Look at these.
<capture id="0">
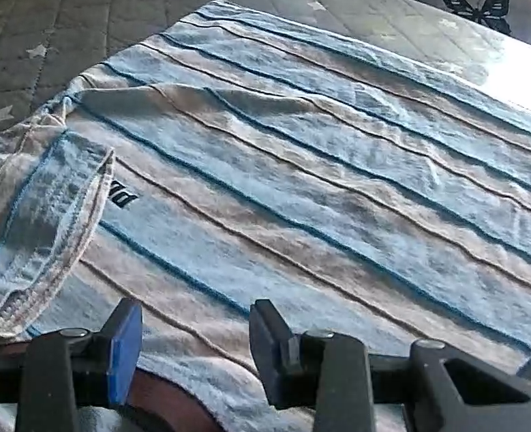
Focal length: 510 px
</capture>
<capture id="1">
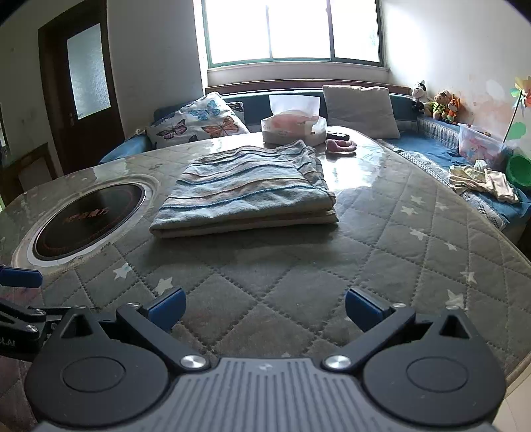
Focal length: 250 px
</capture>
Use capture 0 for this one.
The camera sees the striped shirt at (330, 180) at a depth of 298 millimeters.
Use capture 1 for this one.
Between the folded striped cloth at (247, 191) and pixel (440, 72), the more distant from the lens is pixel (440, 72).
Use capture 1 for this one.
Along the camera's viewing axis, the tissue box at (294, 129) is 475 millimeters out.
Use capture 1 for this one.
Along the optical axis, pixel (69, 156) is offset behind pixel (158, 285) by 1713 millimeters.
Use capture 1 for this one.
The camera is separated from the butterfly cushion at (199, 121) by 1514 millimeters.
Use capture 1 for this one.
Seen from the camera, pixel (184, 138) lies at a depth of 1474 millimeters.
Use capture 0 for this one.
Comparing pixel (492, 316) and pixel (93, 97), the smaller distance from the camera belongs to pixel (492, 316).
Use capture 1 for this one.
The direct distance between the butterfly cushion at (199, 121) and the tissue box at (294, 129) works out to 1271 millimeters.
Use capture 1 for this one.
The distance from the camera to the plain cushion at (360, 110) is 1675 millimeters.
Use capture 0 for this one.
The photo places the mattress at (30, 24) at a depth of 432 millimeters.
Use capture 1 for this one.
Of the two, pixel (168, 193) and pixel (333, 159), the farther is pixel (333, 159).
